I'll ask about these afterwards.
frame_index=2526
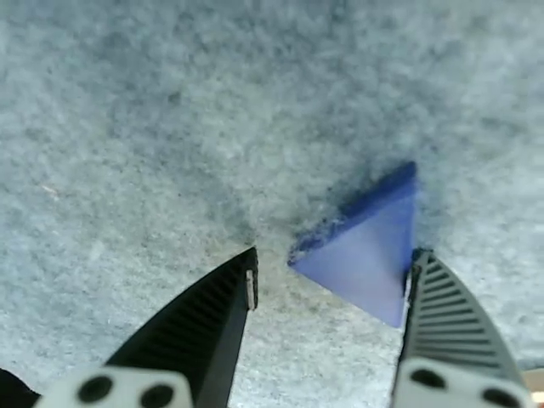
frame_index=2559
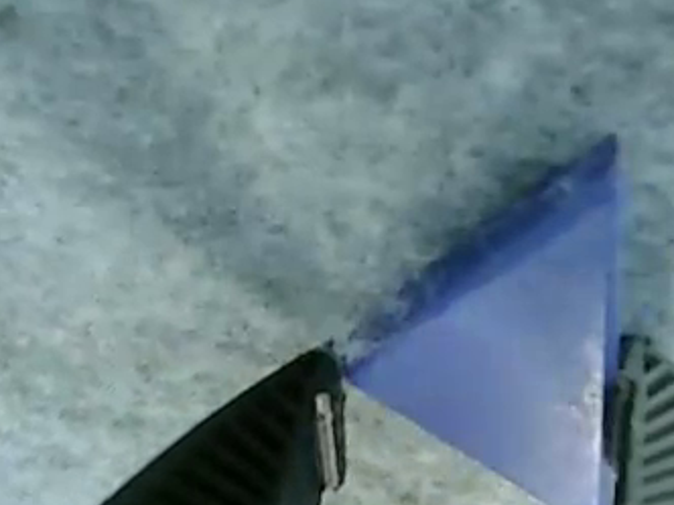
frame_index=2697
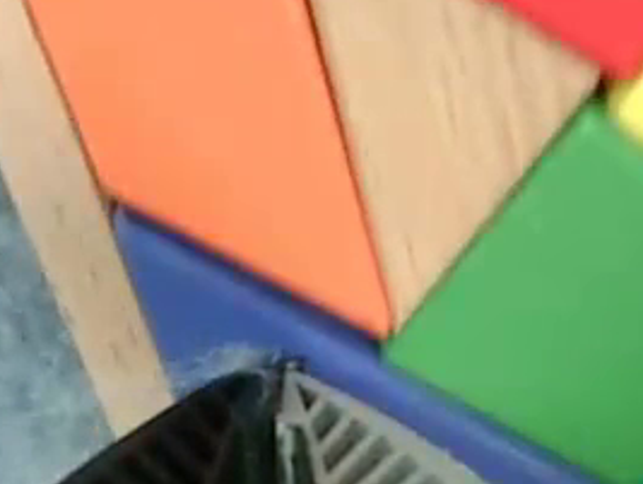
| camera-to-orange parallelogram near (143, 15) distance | 3.8 inches. |
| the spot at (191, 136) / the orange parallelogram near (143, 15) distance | 0.5 inches. |
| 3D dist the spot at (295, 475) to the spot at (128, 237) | 1.2 inches. |
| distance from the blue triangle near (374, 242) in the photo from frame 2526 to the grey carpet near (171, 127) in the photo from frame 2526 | 2.4 inches. |
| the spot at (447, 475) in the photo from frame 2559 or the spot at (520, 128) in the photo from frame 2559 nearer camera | The spot at (520, 128) in the photo from frame 2559. |
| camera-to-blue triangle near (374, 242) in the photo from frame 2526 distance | 4.2 inches. |
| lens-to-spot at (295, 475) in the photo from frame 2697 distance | 4.6 inches. |
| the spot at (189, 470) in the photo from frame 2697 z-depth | 4.3 inches. |
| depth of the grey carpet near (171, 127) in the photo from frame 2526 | 3.7 inches. |
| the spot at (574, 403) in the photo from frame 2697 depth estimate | 4.5 inches. |
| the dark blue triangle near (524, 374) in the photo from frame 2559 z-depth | 4.3 inches. |
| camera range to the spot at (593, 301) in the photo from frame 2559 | 3.9 inches. |
